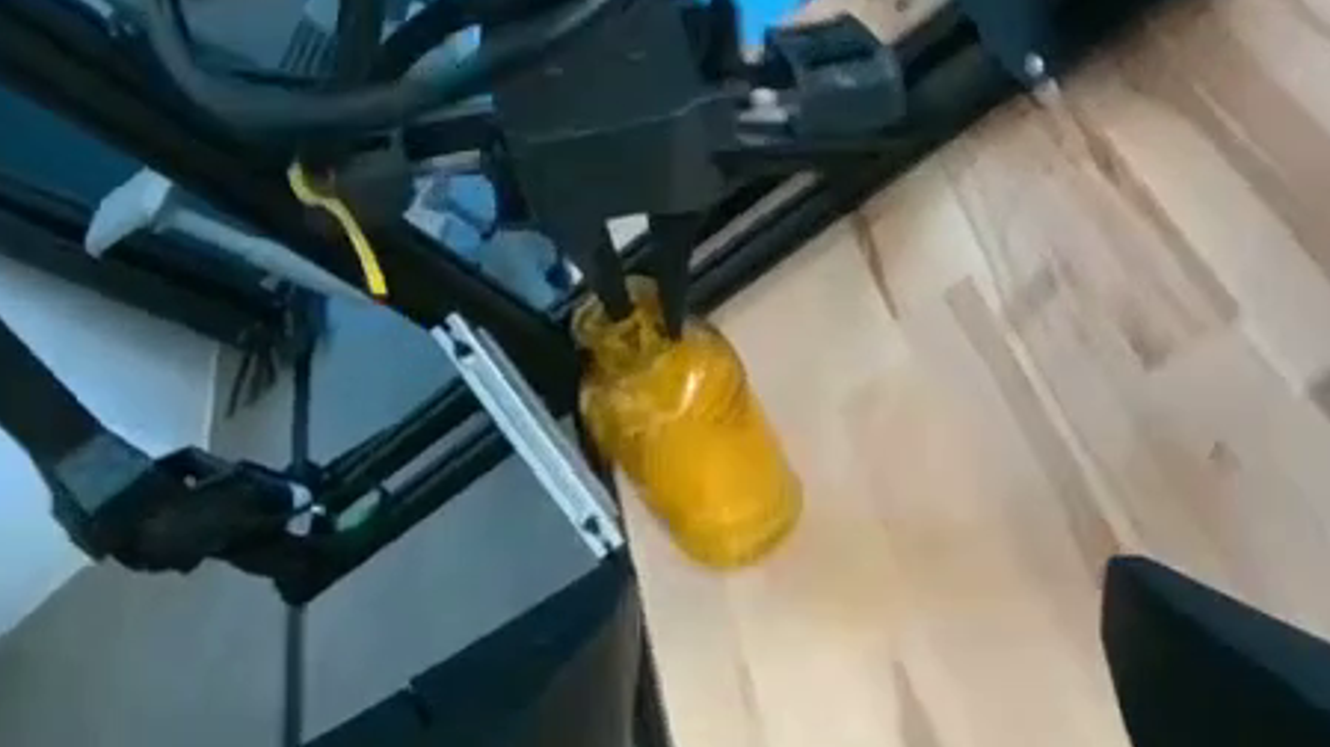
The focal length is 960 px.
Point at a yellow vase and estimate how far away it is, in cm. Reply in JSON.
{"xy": [676, 419], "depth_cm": 35.5}
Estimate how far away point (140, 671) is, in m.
2.556
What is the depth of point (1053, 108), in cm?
48.2
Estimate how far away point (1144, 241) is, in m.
0.424
